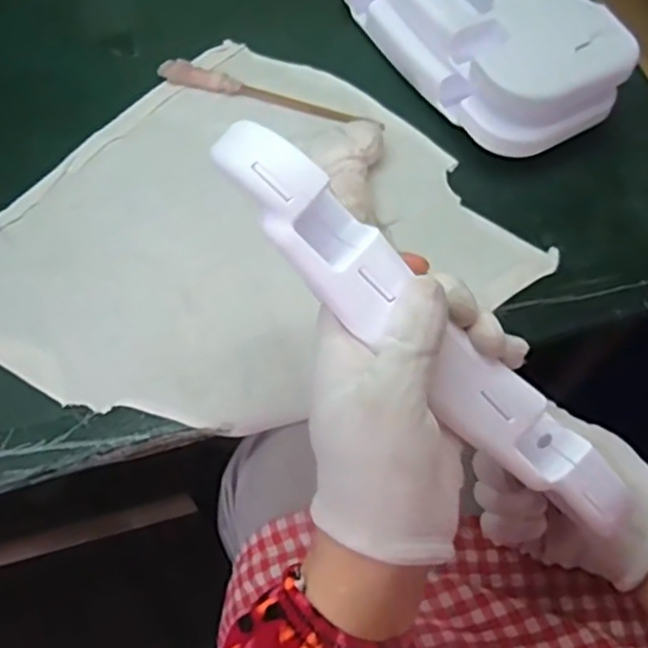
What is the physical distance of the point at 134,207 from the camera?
550 mm

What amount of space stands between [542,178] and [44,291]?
0.40 meters

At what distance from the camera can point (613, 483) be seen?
0.32m

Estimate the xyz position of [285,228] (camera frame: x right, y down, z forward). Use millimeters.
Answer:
(-16, -39, 278)

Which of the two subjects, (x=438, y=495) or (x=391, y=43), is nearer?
(x=438, y=495)

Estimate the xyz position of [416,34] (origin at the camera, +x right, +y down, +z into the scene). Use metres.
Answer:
(0.077, -0.241, 0.568)

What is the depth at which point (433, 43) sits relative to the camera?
1.821ft

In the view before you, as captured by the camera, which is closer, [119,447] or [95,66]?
[119,447]

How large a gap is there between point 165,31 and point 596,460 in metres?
0.52

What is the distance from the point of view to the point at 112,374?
0.49m

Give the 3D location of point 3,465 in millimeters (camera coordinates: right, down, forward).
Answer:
(-217, 95, 463)

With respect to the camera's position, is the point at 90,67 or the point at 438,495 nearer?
the point at 438,495

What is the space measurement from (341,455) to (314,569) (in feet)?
0.16

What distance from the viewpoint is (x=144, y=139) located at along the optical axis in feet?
1.90

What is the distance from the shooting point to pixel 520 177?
0.56m

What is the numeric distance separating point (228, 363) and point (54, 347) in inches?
5.10

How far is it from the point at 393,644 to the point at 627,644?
20.1 cm

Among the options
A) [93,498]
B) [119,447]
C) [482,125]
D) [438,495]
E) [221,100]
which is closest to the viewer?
[438,495]

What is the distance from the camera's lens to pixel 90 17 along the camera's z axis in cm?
62.3

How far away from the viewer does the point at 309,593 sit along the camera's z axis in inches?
10.96

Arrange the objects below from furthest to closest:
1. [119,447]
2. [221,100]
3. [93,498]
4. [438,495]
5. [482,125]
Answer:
[93,498], [221,100], [482,125], [119,447], [438,495]

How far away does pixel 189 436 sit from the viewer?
18.72 inches

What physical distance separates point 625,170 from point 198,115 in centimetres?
35.5
